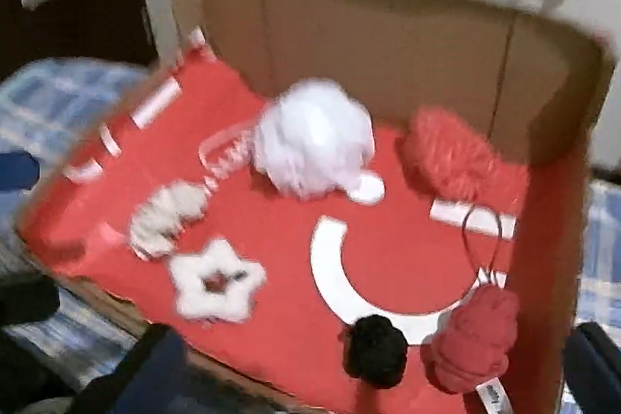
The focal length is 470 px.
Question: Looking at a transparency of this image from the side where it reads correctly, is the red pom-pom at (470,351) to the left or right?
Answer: right

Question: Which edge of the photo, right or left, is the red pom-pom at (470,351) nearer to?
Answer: right

